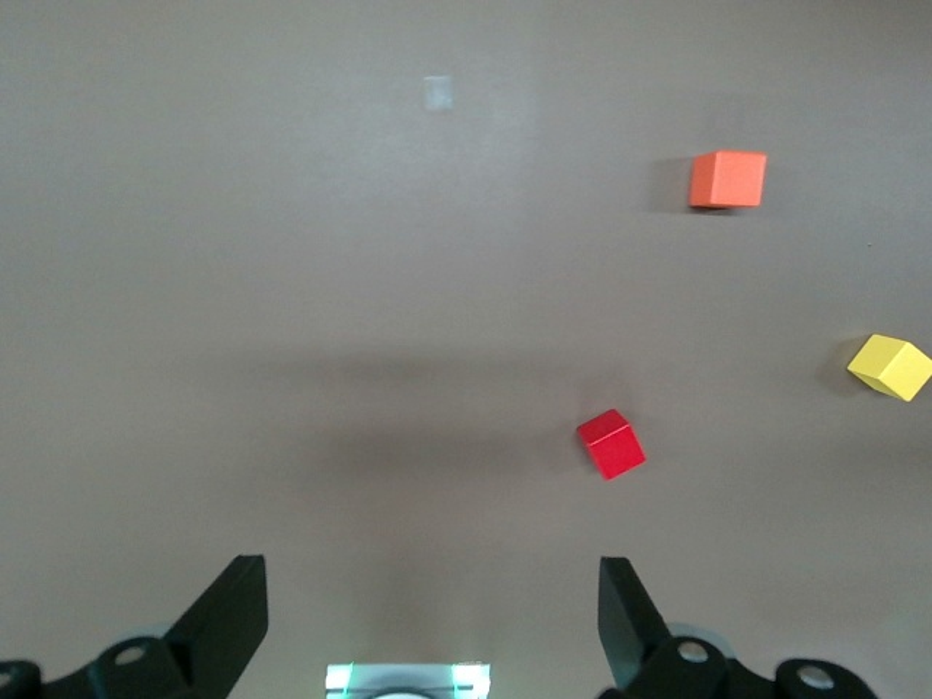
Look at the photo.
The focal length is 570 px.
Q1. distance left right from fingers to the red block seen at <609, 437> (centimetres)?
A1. Right: 15.2 cm.

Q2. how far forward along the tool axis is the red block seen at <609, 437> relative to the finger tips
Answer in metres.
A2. 0.412 m.

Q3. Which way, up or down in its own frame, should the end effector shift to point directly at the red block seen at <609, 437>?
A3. Down.

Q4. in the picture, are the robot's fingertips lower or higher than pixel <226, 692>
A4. Higher.

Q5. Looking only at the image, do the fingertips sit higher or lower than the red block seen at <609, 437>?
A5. Lower.

